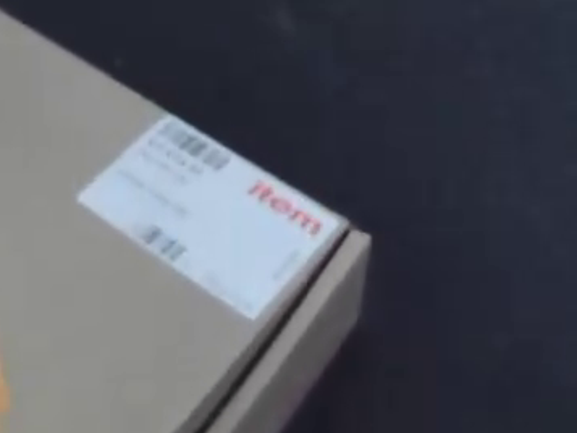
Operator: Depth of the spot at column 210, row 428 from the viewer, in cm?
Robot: About 24.9 centimeters
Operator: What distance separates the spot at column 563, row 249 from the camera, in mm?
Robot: About 366 millimeters
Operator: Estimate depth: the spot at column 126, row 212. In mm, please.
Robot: About 273 millimeters
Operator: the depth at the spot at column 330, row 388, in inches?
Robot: About 13.6 inches
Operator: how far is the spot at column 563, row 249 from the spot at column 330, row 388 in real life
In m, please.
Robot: About 0.116 meters
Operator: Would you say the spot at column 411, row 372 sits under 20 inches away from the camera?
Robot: Yes
